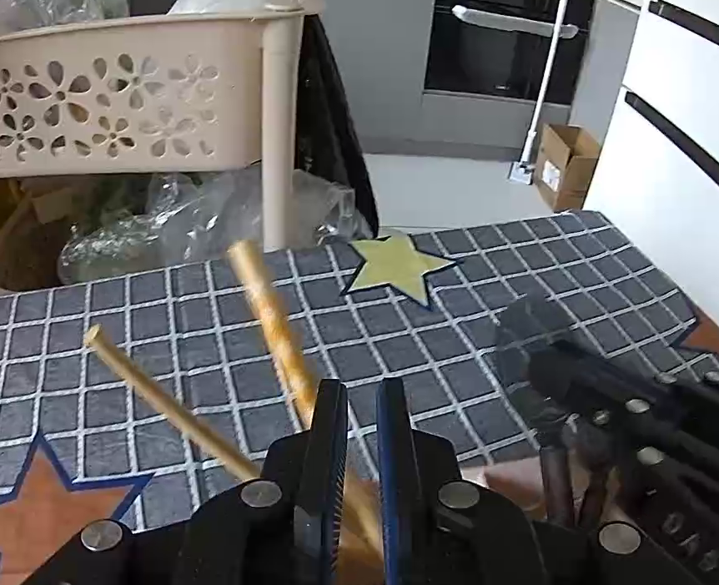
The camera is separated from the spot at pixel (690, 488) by 11.0cm.
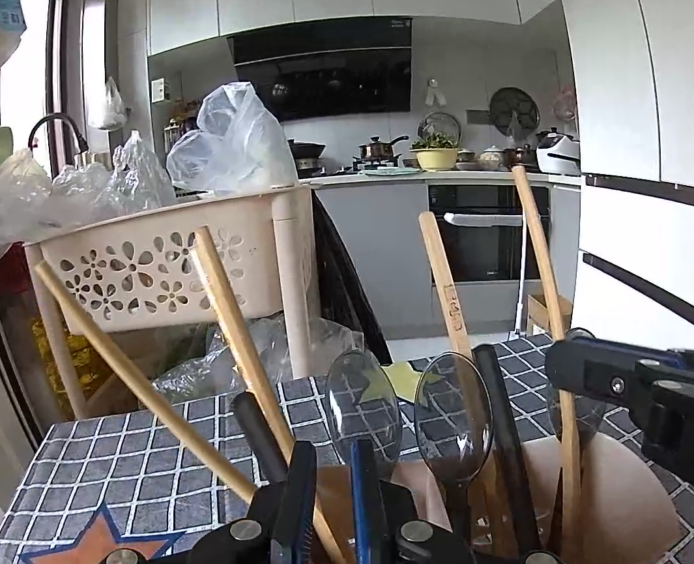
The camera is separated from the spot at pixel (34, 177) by 36.1cm.
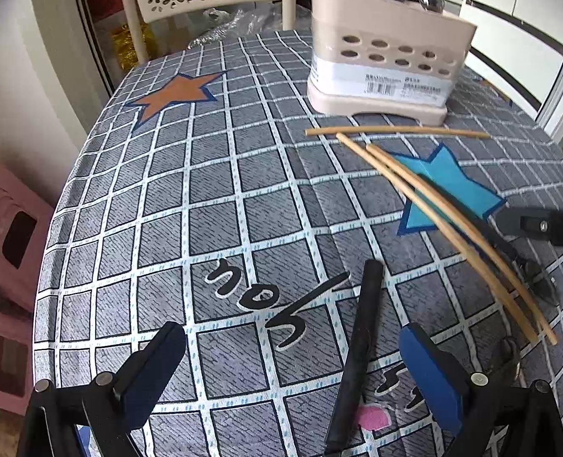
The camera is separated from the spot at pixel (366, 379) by 11.1cm.
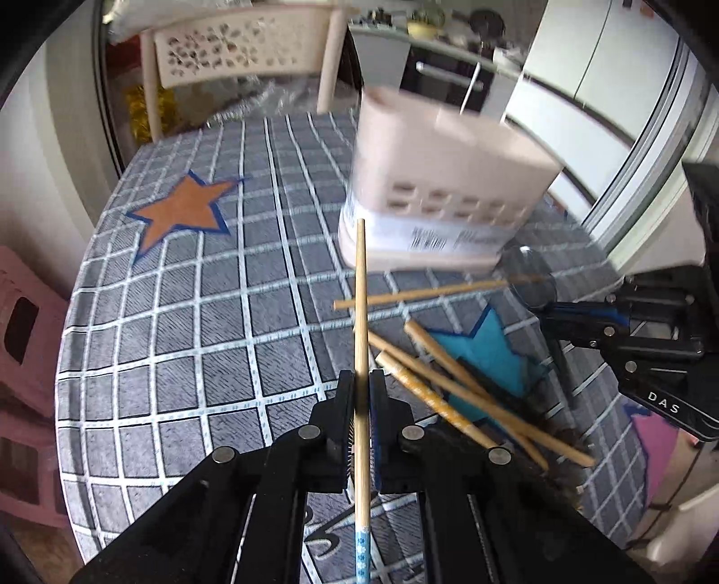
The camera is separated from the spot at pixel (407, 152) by 14.1cm.
